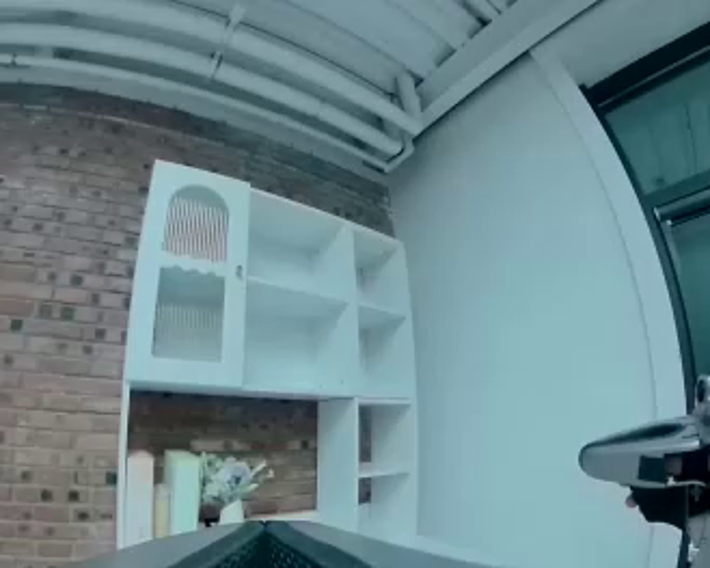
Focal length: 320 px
The spot at pixel [216, 420] is how far from the camera? Use cm.
~97 cm
Which of the spot at pixel [251, 337] and the spot at pixel [434, 348] is at the front, depth-wise?
the spot at pixel [251, 337]
Check which of the spot at pixel [26, 495] and the spot at pixel [370, 467] is farther from the camera.
the spot at pixel [370, 467]
Is the spot at pixel [70, 132] nearer to the point the photo was taken from than the spot at pixel [428, 221]? True or false?
true
How much distance lies between the spot at pixel [370, 467] and the spot at pixel [216, 420], point to point? Use cm.
~58 cm
